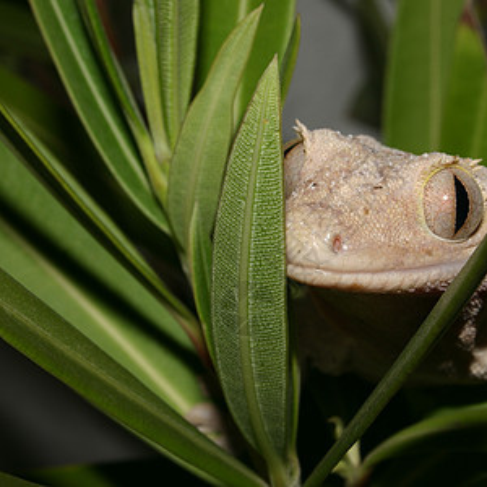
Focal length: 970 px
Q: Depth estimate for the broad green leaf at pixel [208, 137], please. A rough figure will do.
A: 10cm
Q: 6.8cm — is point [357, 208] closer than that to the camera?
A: No
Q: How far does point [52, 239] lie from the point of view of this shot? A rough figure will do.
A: 12cm
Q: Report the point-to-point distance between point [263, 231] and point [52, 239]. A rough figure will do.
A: 4cm
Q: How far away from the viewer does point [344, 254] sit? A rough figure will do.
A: 10cm
